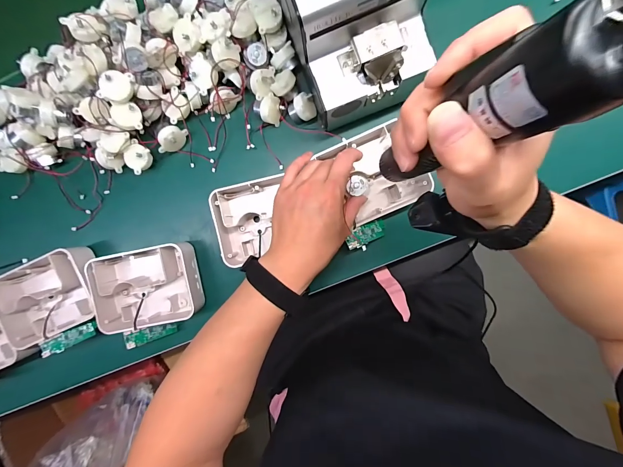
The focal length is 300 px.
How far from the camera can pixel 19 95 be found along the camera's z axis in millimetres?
363

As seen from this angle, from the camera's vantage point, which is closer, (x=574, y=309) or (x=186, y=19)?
(x=574, y=309)

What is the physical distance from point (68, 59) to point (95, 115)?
0.230ft

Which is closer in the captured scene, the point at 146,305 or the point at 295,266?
the point at 295,266

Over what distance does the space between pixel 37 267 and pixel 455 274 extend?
2.117 feet

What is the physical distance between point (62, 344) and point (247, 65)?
43.4cm

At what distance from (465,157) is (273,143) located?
29.7cm

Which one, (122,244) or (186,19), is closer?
(186,19)

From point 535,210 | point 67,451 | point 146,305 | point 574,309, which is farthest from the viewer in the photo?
point 67,451

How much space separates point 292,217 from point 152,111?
243 mm

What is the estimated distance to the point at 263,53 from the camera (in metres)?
0.366

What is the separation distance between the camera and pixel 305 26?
0.257 m

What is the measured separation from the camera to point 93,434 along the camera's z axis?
69.6cm

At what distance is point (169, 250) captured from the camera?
386 mm

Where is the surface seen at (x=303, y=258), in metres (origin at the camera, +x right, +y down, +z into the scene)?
(-0.008, 0.024, 0.295)

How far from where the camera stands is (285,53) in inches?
14.28

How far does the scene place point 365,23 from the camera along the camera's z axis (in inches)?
11.97

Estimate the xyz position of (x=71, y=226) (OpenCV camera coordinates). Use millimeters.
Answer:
(-333, -10, 415)

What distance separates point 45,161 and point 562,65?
0.532 metres

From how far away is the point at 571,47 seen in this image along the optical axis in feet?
0.308

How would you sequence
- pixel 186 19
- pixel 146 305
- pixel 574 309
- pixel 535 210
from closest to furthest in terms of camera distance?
pixel 535 210 → pixel 574 309 → pixel 186 19 → pixel 146 305

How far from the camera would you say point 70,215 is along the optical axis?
1.351 ft

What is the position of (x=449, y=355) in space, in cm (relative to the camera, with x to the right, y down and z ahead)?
(19.5, 17.1, 42.1)
